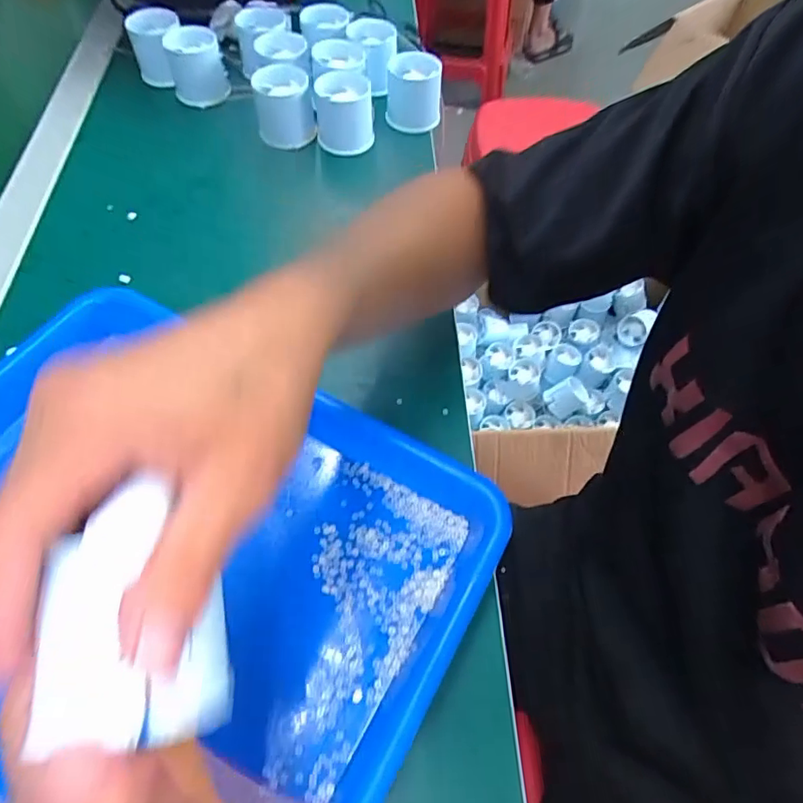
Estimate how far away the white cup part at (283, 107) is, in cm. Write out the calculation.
Endpoints: (277, 63), (289, 150)
True size ~ 8.6 cm
Apparent size = sqrt((289 - 277)**2 + (150 - 63)**2) = 88 px
Focal length ~ 530 px
Depth = focal length * true size / apparent size = 530 * 8.6 / 88 = 51.8 cm
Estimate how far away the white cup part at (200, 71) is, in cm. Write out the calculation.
Endpoints: (186, 24), (207, 107)
True size ~ 9.1 cm
Apparent size = sqrt((207 - 186)**2 + (107 - 24)**2) = 86 px
Depth = focal length * true size / apparent size = 530 * 9.1 / 86 = 56.1 cm
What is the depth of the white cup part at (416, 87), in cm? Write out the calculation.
Endpoints: (415, 50), (412, 134)
True size ~ 8.4 cm
Apparent size = sqrt((415 - 412)**2 + (134 - 50)**2) = 84 px
Depth = focal length * true size / apparent size = 530 * 8.4 / 84 = 53.0 cm
